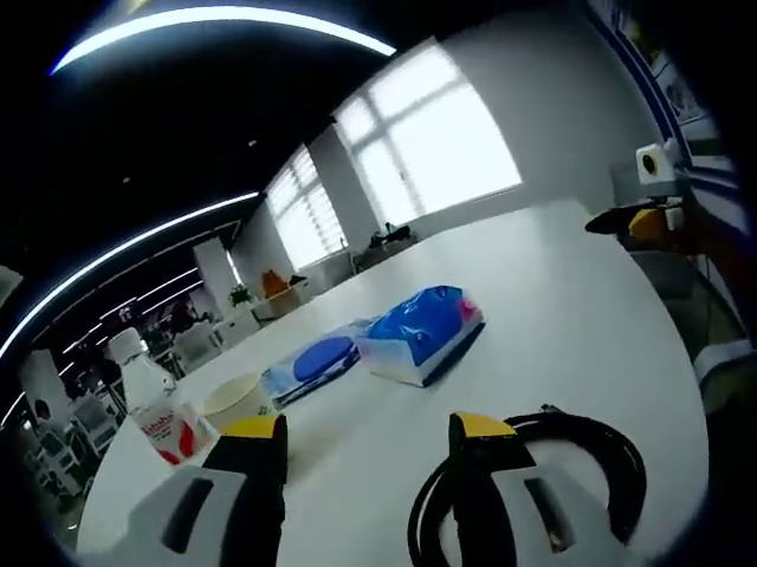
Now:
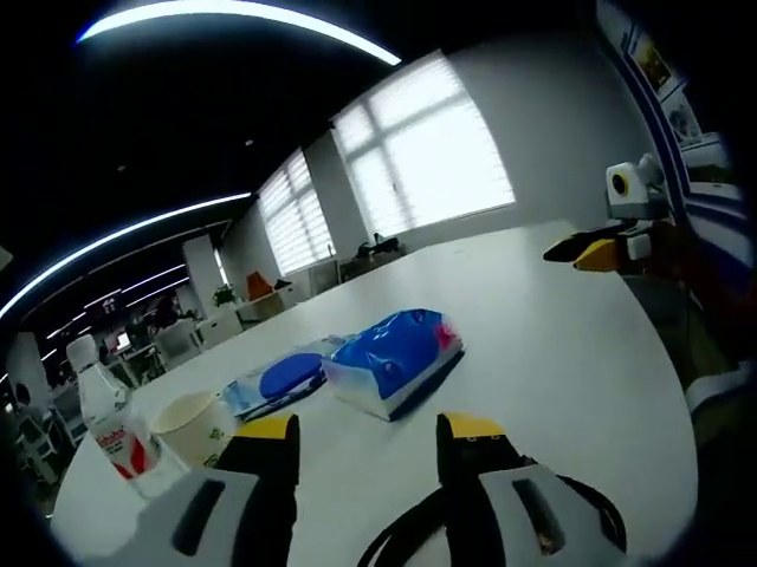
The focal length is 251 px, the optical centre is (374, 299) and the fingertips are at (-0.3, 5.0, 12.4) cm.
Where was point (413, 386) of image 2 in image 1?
[442, 355]
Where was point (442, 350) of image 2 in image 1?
[465, 322]
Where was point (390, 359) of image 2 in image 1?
[421, 330]
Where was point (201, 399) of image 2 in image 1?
[249, 380]
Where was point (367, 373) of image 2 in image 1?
[401, 344]
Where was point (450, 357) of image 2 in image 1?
[472, 328]
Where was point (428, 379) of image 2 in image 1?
[455, 348]
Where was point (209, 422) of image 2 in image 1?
[257, 400]
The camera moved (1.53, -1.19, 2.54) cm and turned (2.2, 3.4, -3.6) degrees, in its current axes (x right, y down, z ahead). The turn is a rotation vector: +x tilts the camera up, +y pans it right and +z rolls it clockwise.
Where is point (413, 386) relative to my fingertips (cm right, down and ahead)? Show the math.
In image 1: (442, 355)
Lens distortion: too large to triangulate
Estimated depth: about 22.8 cm
Right of the camera: about 3.7 cm
Down from the camera: about 8.3 cm
From the fingertips = (right, down, depth) - fingertips = (3.7, 8.3, 22.8) - (-0.3, 5.0, 12.4) = (4.0, 3.3, 10.4) cm
Between the fingers? no
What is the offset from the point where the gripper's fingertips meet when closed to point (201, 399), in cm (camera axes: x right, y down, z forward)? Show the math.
In image 1: (249, 380)
Lens distortion: too large to triangulate
Estimated depth: about 17.2 cm
Right of the camera: about -15.5 cm
Down from the camera: about 9.0 cm
From the fingertips = (right, down, depth) - fingertips = (-15.5, 9.0, 17.2) - (-0.3, 5.0, 12.4) = (-15.2, 4.0, 4.8) cm
Between the fingers? no
